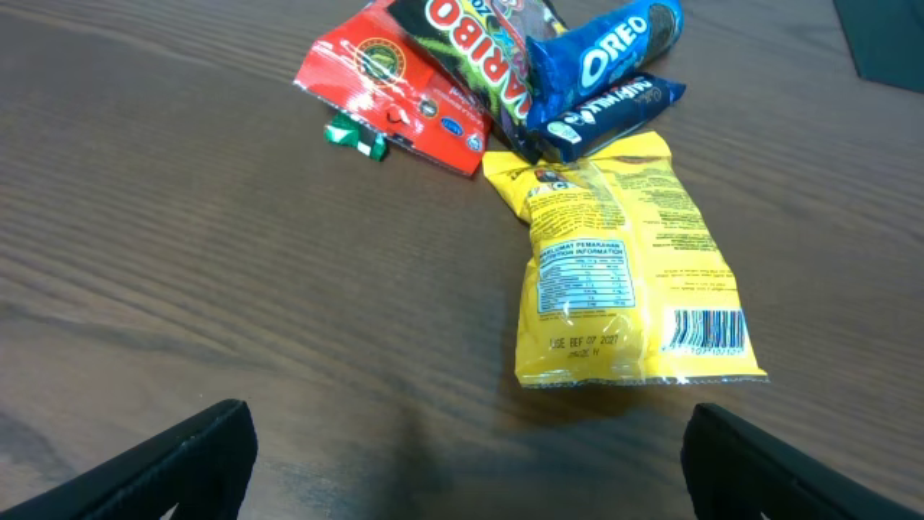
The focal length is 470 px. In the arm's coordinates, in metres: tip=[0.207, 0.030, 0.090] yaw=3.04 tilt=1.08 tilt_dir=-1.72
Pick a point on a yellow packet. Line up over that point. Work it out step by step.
Yellow packet: pixel (633, 317)
Going straight down, the gripper lands at: (436, 506)
Offset right in the picture ~ 0.076 m
Offset up in the picture ~ 0.066 m
Picture right, in the arm's axes = (cos(yaw), sin(yaw)) = (cos(3.04), sin(3.04)) = (-0.995, 0.101)
Picture up, in the arm's axes = (-sin(yaw), cos(yaw)) = (-0.101, -0.995)
Move = offset right * picture right + offset up * picture up = 0.076 * (-0.995, 0.101) + 0.066 * (-0.101, -0.995) = (-0.082, -0.058) m
Goal = tip + move = (0.207, 0.030) + (-0.082, -0.058) = (0.125, -0.028) m
Length of the move = sqrt((-0.082)**2 + (-0.058)**2) = 0.100 m
Already lined up (within 0.02 m)? 0.100 >= 0.02, so no
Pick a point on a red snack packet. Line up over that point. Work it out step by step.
Red snack packet: pixel (367, 72)
Going straight down, the gripper lands at: (436, 506)
Offset right in the picture ~ -0.050 m
Offset up in the picture ~ 0.211 m
Picture right, in the arm's axes = (cos(yaw), sin(yaw)) = (cos(3.04), sin(3.04)) = (-0.995, 0.101)
Picture up, in the arm's axes = (-sin(yaw), cos(yaw)) = (-0.101, -0.995)
Move = offset right * picture right + offset up * picture up = -0.050 * (-0.995, 0.101) + 0.211 * (-0.101, -0.995) = (0.028, -0.215) m
Goal = tip + move = (0.207, 0.030) + (0.028, -0.215) = (0.235, -0.185) m
Length of the move = sqrt(0.028**2 + (-0.215)**2) = 0.217 m
Already lined up (within 0.02 m)? 0.217 >= 0.02, so no
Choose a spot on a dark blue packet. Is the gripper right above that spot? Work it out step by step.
Dark blue packet: pixel (614, 114)
Going straight down, the gripper lands at: (436, 506)
Offset right in the picture ~ 0.099 m
Offset up in the picture ~ 0.214 m
Picture right, in the arm's axes = (cos(yaw), sin(yaw)) = (cos(3.04), sin(3.04)) = (-0.995, 0.101)
Picture up, in the arm's axes = (-sin(yaw), cos(yaw)) = (-0.101, -0.995)
Move = offset right * picture right + offset up * picture up = 0.099 * (-0.995, 0.101) + 0.214 * (-0.101, -0.995) = (-0.120, -0.203) m
Goal = tip + move = (0.207, 0.030) + (-0.120, -0.203) = (0.087, -0.173) m
Length of the move = sqrt((-0.120)**2 + (-0.203)**2) = 0.236 m
Lined up (within 0.02 m)? 0.236 >= 0.02, so no
